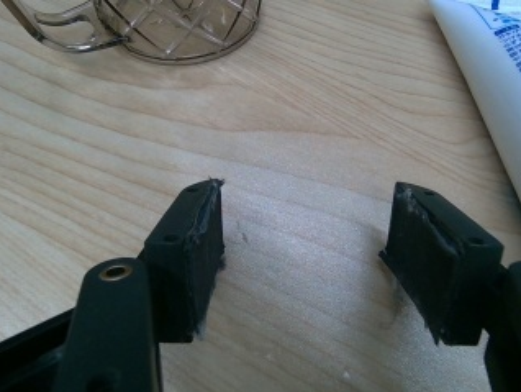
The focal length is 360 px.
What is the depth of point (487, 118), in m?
0.122
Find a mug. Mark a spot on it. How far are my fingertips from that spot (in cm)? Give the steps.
Where the fingertips would meet: pixel (306, 217), depth ≈ 11.2 cm
Mug: pixel (172, 31), depth ≈ 13.6 cm
Ahead = object depth - fingertip depth = 13.6 - 11.2 = 2.4 cm
Right of the fingertips ≈ -4.9 cm
Down from the fingertips ≈ -6.9 cm
Distance = √(ahead² + right² + down²) = √(2.4² + (-4.9)² + (-6.9)²) = 8.8 cm
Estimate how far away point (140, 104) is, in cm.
13.7
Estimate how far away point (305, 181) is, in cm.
12.1
